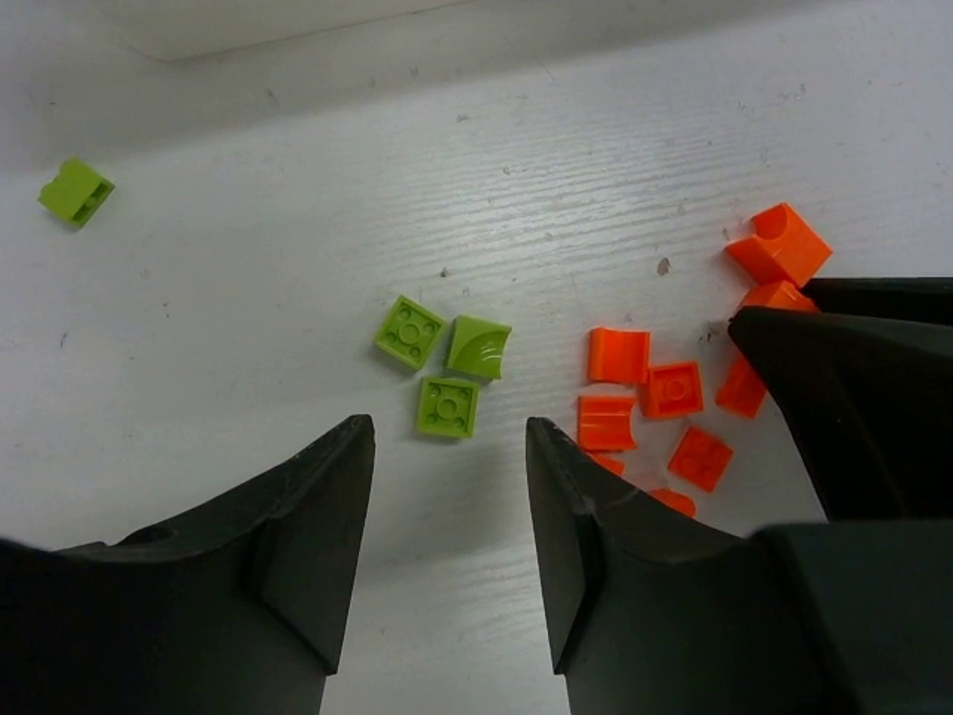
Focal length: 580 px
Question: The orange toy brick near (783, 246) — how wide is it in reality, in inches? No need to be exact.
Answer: 1 inch

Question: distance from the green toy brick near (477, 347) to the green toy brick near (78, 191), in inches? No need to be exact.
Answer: 5 inches

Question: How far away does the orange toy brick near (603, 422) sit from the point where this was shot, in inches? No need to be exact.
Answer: 7 inches

